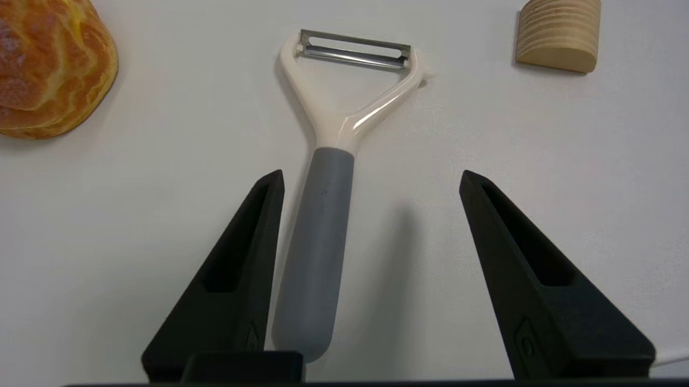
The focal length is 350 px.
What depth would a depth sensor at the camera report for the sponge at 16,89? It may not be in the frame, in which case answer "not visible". not visible
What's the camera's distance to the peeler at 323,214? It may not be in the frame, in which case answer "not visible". 5.5 inches
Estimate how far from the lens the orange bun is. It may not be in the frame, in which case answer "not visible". 5.5 inches
